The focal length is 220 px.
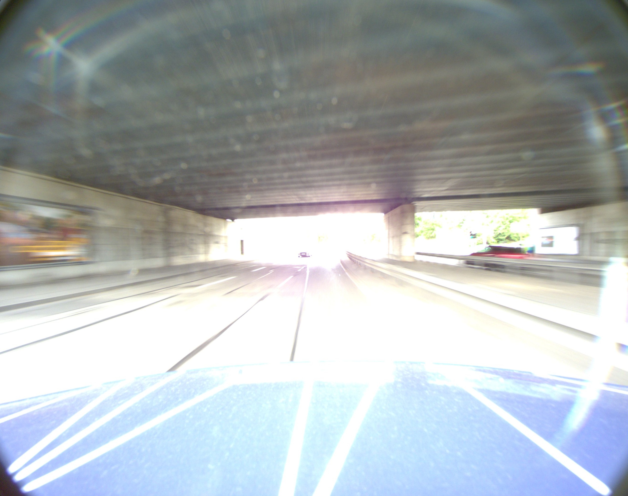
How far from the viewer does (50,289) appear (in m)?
8.80

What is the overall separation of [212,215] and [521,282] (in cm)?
2735

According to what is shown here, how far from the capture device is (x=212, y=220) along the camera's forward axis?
924 inches

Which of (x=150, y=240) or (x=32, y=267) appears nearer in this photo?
(x=32, y=267)

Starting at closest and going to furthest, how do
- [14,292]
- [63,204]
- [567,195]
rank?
[14,292]
[63,204]
[567,195]

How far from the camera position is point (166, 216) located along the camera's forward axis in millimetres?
16880

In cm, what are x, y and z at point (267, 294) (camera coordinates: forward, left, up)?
(796, 171, -159)

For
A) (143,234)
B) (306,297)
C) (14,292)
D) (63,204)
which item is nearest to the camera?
(306,297)

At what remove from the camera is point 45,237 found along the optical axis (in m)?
9.77

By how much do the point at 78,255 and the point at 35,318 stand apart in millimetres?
7208

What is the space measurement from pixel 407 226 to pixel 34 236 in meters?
21.3

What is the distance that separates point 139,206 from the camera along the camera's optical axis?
14601mm

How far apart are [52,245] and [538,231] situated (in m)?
37.9

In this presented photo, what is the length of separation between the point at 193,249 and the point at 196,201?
5321 millimetres

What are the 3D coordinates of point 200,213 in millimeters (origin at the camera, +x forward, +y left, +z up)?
(22922, 11941, 3814)

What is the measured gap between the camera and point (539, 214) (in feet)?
76.5

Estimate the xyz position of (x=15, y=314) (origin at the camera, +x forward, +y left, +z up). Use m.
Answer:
(6.12, 8.31, -1.77)

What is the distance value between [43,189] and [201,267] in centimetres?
942

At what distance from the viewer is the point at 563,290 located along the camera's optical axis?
22.2 feet

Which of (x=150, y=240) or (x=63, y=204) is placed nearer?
(x=63, y=204)

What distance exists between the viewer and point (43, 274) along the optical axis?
383 inches

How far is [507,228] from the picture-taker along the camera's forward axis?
64120 mm

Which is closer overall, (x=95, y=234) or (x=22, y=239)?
(x=22, y=239)
